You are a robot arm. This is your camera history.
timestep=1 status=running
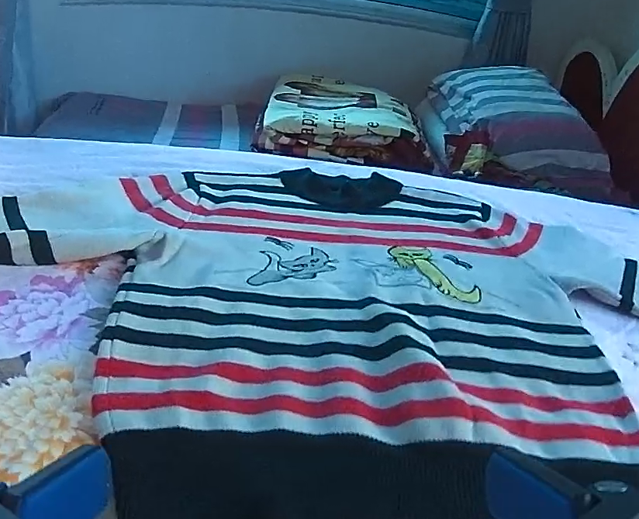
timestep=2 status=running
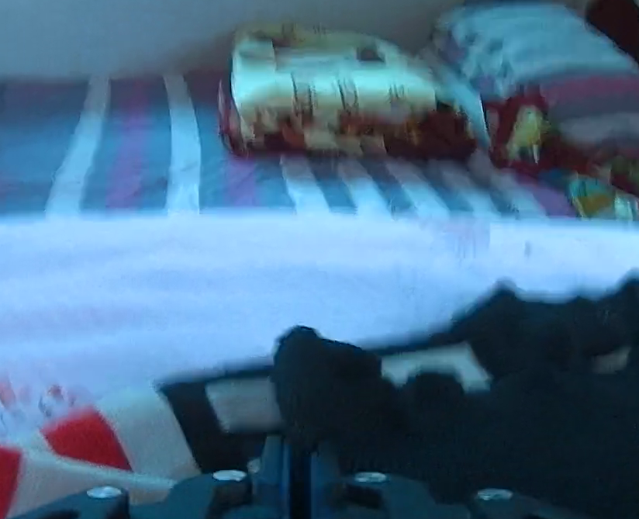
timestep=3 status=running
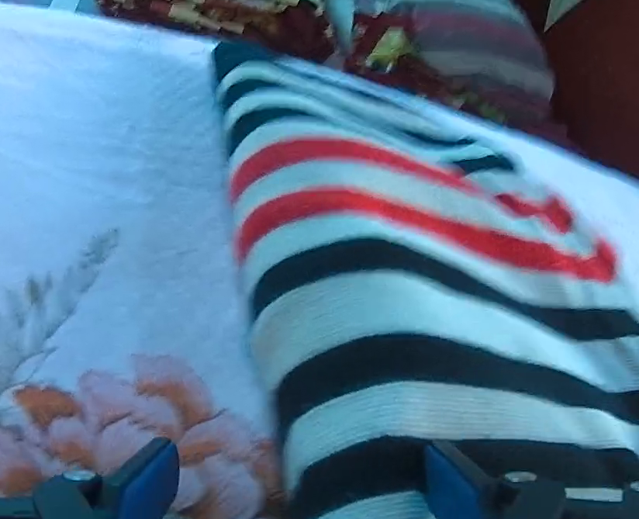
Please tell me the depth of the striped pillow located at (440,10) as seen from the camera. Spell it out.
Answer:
one hundred twenty-six centimetres
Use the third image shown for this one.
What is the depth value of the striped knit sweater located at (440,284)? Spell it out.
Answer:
twenty centimetres
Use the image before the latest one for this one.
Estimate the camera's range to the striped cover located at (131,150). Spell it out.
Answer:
one hundred five centimetres
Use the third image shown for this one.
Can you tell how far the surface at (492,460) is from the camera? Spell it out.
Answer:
fifteen centimetres
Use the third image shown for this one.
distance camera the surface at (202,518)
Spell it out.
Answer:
fifteen centimetres
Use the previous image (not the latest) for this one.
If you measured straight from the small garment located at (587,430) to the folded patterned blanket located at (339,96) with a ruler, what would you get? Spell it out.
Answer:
ninety-six centimetres
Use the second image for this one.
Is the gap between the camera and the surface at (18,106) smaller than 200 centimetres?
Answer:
yes
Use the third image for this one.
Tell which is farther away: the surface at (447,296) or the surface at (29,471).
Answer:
the surface at (447,296)
